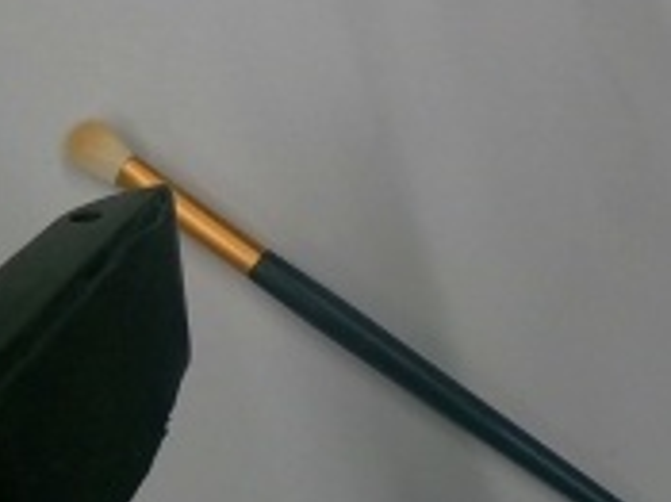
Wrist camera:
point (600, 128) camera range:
18 centimetres.
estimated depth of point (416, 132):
19 centimetres.
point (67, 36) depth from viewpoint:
19 centimetres.
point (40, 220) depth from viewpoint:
19 centimetres.
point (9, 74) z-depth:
19 centimetres.
